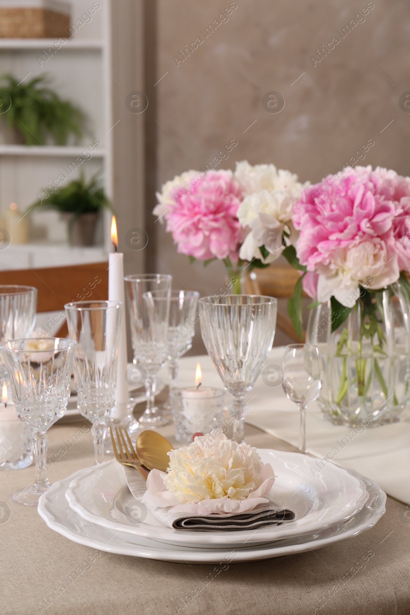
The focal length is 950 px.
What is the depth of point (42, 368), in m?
0.85
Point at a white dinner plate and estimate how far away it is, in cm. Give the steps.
Pixel: (173, 553)
Endpoints: (45, 521), (372, 526)
Span in pixels = √((372 − 45)² + (526 − 521)²) = 327 px
Physical span ≈ 26.1 cm
Depth = focal length × physical span ÷ span in pixels = 950 × 26.1 ÷ 327 = 75.8 cm
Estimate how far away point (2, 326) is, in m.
1.13
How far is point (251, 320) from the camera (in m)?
0.95
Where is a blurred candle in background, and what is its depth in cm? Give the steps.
Pixel: (119, 297)
Endpoints: (113, 216), (121, 419)
Span in pixels = √((121 − 113)² + (419 − 216)²) = 203 px
Physical span ≈ 22.4 cm
Depth = focal length × physical span ÷ span in pixels = 950 × 22.4 ÷ 203 = 104.8 cm
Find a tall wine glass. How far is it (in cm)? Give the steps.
Pixel: (96, 361)
Endpoints: (94, 302), (98, 463)
Span in pixels = √((98 − 94)² + (463 − 302)²) = 161 px
Physical span ≈ 15.8 cm
Depth = focal length × physical span ÷ span in pixels = 950 × 15.8 ÷ 161 = 93.2 cm
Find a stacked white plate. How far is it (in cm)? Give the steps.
Pixel: (141, 535)
Endpoints: (43, 518), (382, 508)
Span in pixels = √((382 − 43)² + (518 − 508)²) = 339 px
Physical span ≈ 28.1 cm
Depth = focal length × physical span ÷ span in pixels = 950 × 28.1 ÷ 339 = 78.7 cm
